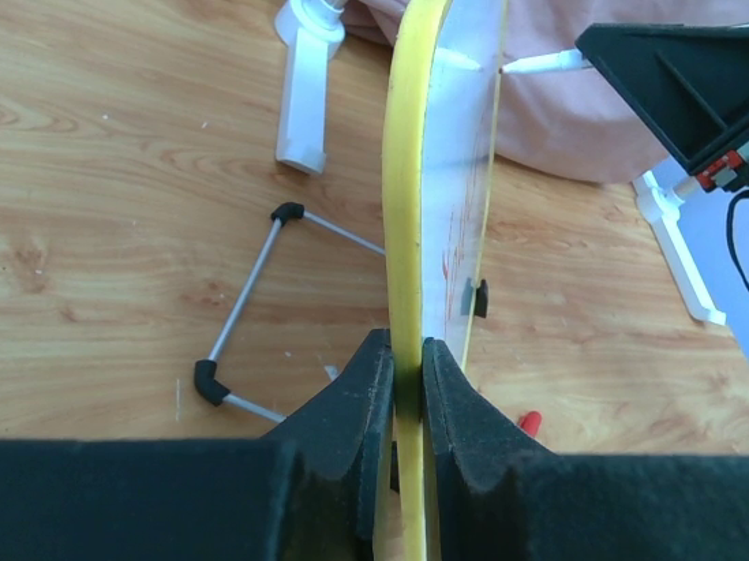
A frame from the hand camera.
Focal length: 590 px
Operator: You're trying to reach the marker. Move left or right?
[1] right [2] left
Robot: 1
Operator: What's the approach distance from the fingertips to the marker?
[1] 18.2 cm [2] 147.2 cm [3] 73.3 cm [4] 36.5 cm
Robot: 1
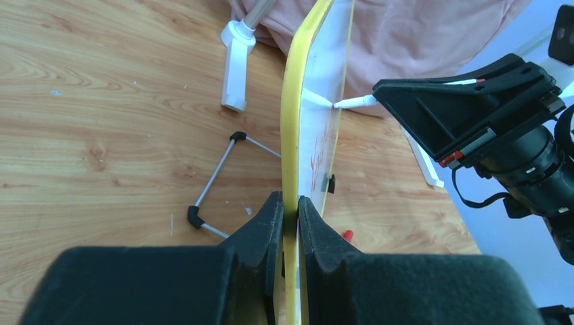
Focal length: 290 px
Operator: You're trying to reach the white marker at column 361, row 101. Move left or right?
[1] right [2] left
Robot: 1
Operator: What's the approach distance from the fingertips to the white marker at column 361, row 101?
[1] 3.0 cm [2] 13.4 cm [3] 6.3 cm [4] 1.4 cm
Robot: 2
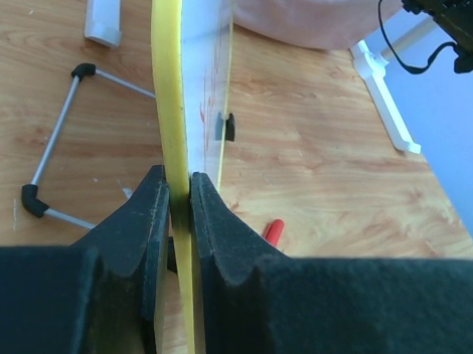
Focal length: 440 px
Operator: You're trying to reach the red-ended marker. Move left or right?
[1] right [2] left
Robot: 1
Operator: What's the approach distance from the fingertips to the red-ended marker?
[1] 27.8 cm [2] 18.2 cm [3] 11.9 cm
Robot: 3
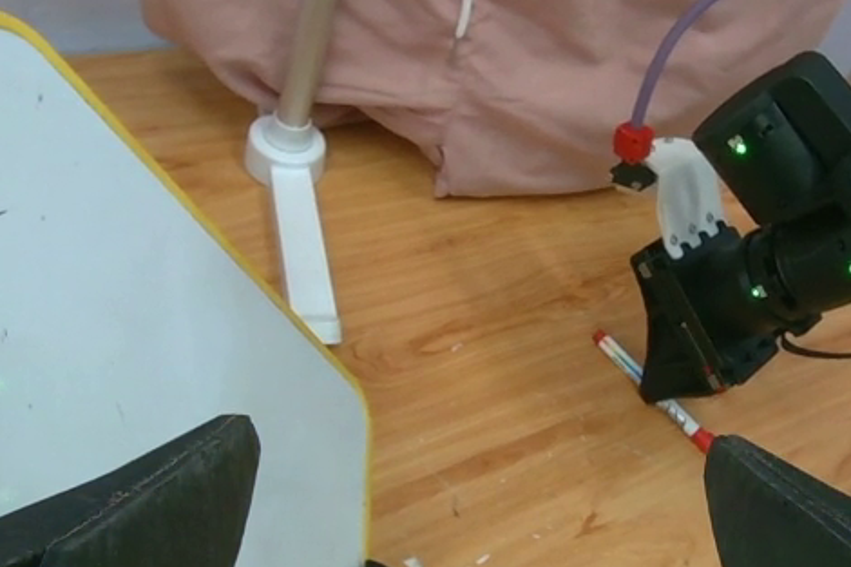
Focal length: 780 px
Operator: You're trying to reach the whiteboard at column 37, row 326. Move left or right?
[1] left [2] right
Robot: 1
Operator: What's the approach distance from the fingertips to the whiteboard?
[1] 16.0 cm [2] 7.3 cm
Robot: 2
